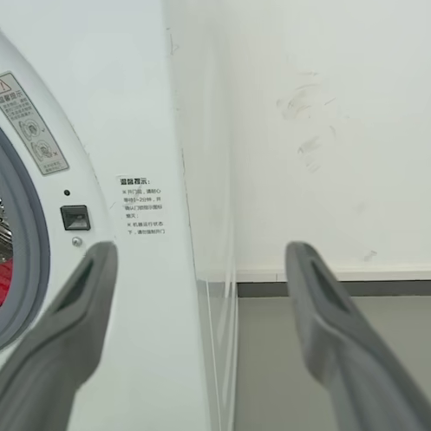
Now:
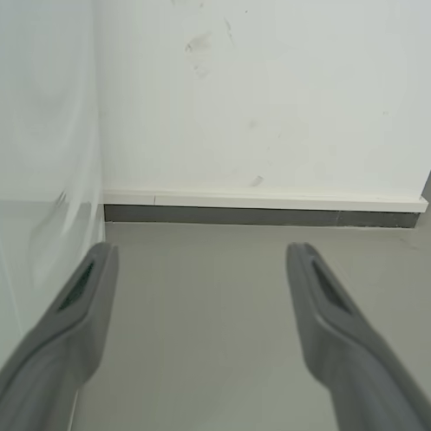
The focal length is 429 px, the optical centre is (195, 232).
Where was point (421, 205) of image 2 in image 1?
out of view
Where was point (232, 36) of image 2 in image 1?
[338, 139]
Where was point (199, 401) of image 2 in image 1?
out of view
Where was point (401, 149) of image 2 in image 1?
out of view
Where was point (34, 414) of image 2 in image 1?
on the gripper
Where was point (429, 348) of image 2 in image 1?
out of view
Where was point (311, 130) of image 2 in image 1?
[418, 208]
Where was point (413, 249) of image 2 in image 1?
out of view
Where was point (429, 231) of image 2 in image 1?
out of view
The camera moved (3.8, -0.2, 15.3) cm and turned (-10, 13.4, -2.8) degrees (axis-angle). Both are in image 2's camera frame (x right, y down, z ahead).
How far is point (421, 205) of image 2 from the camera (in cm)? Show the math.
In image 1: out of view, so can't triangulate
Estimated depth ≈ 93.0 cm
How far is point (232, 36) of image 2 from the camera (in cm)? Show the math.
In image 1: (338, 139)
Lens distortion: small
Corrected for the turn = (338, 139) rotated by (10, -13.4, 2.8) degrees = (243, 68)
Parallax in y = 68 − 36 = 32 px
Pixels from centre = 68 − 232 = -164 px
Depth = (focal length × move down − pixels from centre × move ahead) / parallax = (429 × (-0.2) − (-164) × 15.3) / 32 = (-85.8 − (-2509.2)) / 32 = 2423.4 / 32 = 75.7 cm
